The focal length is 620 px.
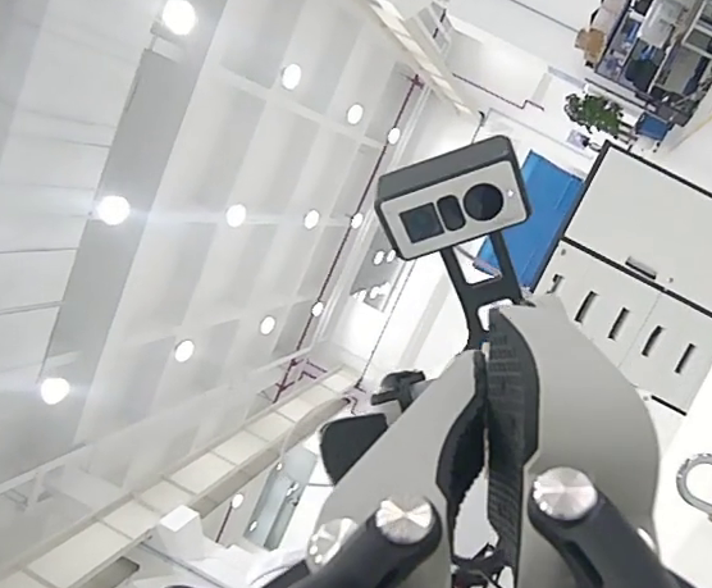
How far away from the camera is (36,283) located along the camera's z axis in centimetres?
390.8

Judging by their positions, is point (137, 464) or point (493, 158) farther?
point (137, 464)

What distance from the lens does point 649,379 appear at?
2.063 meters

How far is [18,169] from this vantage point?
11.543 ft

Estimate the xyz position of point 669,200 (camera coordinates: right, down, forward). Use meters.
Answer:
(1.075, -0.340, 2.013)

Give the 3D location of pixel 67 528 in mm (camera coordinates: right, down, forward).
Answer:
(-2304, 1848, 5040)

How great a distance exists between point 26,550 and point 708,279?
503.2cm

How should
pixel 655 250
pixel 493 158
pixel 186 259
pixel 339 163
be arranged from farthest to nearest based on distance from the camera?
pixel 339 163, pixel 186 259, pixel 655 250, pixel 493 158

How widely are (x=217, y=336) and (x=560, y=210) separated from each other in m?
4.318

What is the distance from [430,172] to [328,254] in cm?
673.7

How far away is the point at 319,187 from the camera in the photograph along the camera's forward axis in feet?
20.600

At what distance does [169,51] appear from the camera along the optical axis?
422.2 centimetres

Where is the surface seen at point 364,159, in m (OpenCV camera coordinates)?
(0.108, -1.483, 6.791)

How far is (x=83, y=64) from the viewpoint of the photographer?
11.715ft

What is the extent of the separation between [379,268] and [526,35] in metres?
2.776

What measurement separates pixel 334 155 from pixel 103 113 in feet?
9.344

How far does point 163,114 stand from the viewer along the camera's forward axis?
4.364 metres

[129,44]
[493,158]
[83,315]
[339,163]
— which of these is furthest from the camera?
[339,163]

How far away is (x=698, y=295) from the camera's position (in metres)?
1.995

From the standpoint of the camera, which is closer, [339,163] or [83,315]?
[83,315]

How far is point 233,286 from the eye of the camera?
578.1cm

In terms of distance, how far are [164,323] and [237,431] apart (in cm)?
191.9

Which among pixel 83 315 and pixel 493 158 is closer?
pixel 493 158
